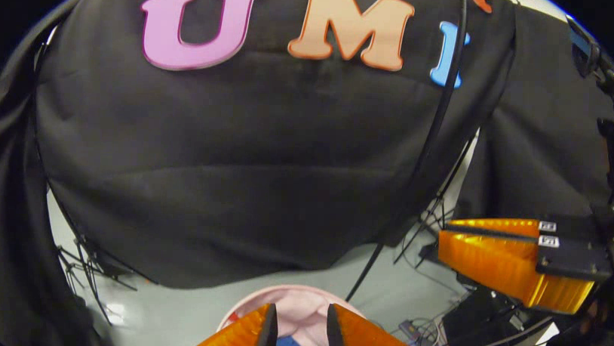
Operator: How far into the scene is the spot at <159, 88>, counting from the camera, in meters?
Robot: 0.424 meters
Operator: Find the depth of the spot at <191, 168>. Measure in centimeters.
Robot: 55.6 centimeters
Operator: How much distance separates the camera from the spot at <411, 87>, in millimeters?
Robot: 581 millimeters
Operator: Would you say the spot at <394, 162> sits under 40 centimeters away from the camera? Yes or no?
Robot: no
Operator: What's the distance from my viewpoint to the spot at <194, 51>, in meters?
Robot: 0.404 meters
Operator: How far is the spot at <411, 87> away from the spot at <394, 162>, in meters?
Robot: 0.255 meters
